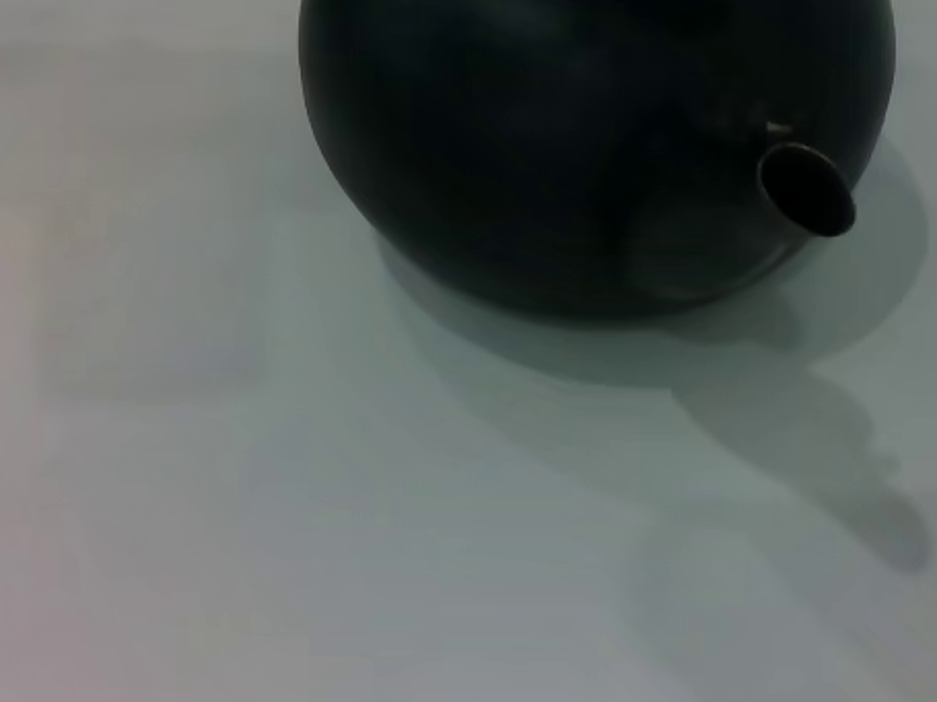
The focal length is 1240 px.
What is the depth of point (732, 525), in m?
0.245
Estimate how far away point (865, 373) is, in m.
0.271
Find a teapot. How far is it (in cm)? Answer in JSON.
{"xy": [598, 50], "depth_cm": 21.7}
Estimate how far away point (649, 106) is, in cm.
21.7
